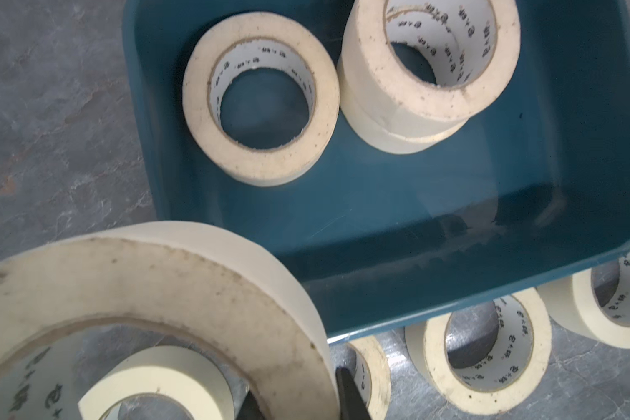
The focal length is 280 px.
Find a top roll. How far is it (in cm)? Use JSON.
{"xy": [456, 19], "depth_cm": 21.2}
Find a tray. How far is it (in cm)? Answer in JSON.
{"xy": [406, 238], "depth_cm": 25.7}
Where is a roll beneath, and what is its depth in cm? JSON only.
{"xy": [578, 311], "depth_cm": 24.1}
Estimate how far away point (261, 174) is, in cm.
20.6
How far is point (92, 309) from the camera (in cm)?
6.5
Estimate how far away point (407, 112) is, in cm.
18.4
